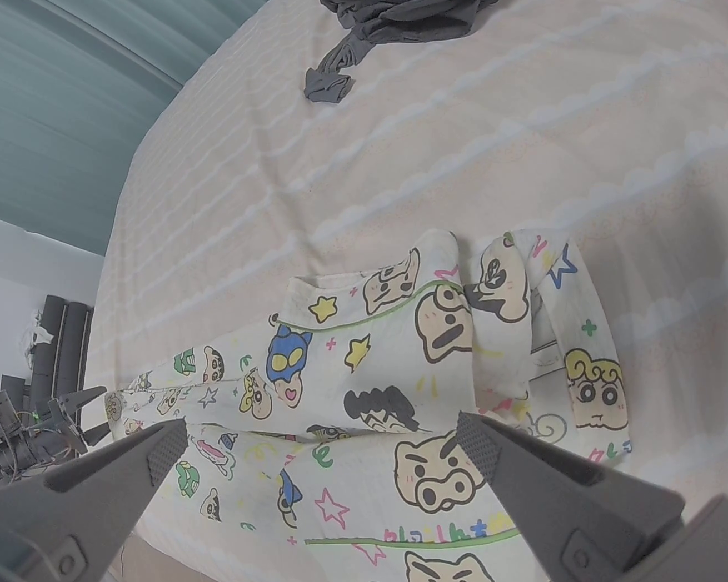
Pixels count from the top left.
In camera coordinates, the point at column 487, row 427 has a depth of 80 mm.
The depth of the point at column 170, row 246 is 436 mm.
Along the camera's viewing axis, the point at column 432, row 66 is 245 mm out.
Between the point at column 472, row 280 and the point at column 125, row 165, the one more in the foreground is the point at column 472, row 280.
